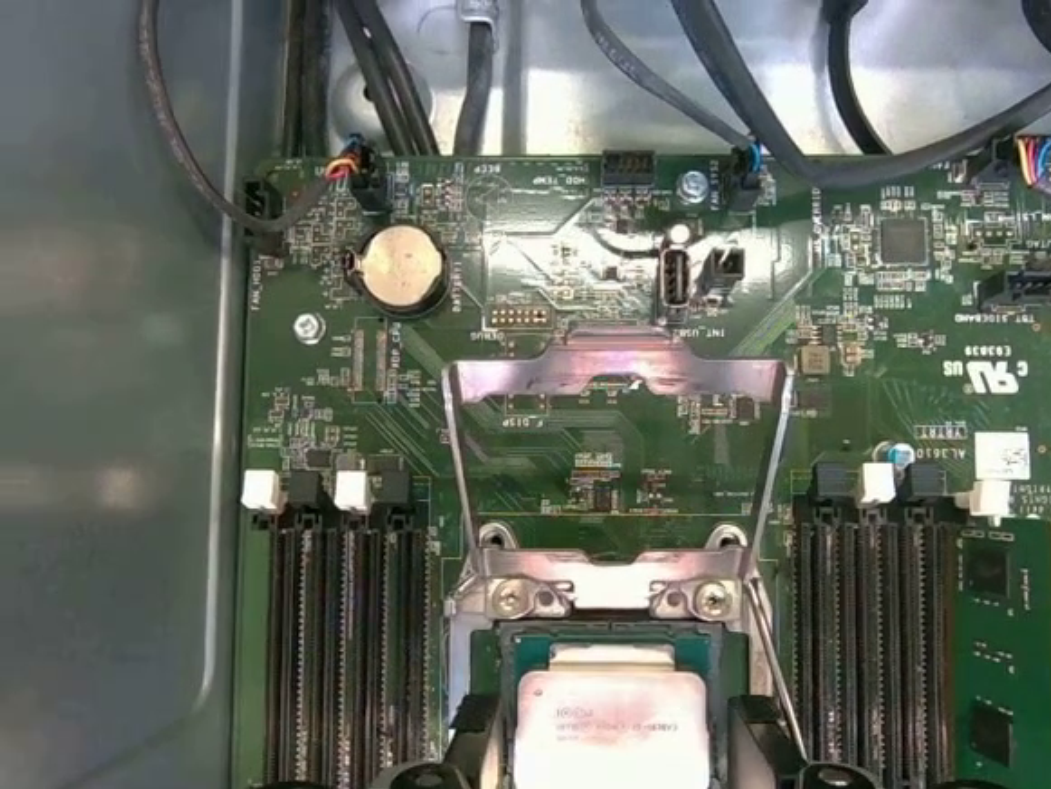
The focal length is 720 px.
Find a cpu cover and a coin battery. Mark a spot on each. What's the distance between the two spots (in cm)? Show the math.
Cpu cover: at (615, 371), depth ≈ 17.1 cm
Coin battery: at (402, 268), depth ≈ 17.2 cm
Offset in the image plane ≈ 5.7 cm
Depth offset = 17.2 − 17.1 = 0.1 cm
Straight-line distance = √(offset in the image plane² + depth offset²) = √(5.7² + 0.1²) = 5.7 cm
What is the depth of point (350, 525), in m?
0.17
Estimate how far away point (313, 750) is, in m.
0.17
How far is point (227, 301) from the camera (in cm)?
17.2
